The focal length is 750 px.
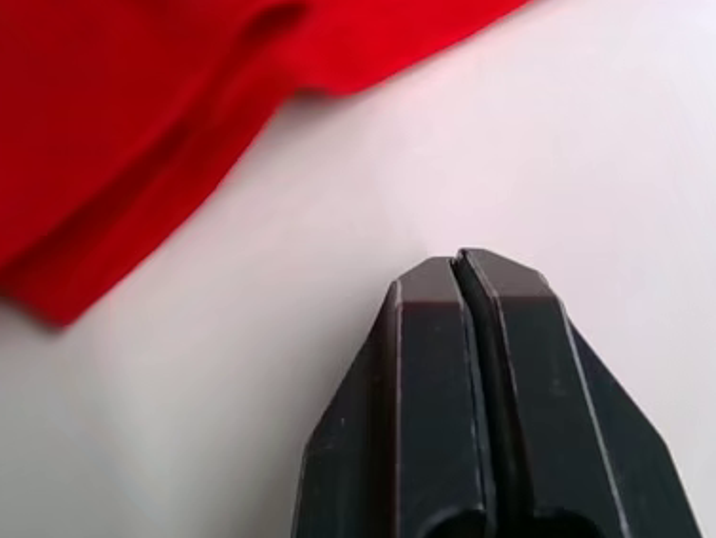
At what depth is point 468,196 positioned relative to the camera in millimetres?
114

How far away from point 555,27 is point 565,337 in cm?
8.6

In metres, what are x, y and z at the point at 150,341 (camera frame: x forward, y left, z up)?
(0.099, 0.027, -0.009)

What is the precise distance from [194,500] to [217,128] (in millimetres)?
50

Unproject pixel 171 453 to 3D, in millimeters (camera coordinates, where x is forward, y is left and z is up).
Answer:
(94, 23, -23)

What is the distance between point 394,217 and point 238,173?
24 mm

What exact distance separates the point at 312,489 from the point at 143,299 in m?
0.049

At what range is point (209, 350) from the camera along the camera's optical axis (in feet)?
0.326

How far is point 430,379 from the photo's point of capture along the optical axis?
65 mm

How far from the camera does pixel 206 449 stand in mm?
94

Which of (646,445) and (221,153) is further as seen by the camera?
(221,153)

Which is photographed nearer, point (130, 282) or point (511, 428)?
point (511, 428)

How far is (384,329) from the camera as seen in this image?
7.5 centimetres

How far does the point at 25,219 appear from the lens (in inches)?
3.75

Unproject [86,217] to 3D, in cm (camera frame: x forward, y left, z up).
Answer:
(10.0, 3.5, 0.7)

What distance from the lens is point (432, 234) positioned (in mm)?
110

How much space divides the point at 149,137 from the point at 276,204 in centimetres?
2.0

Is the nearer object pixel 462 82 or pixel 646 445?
pixel 646 445

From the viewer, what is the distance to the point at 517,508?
57 mm

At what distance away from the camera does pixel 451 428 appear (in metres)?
0.061
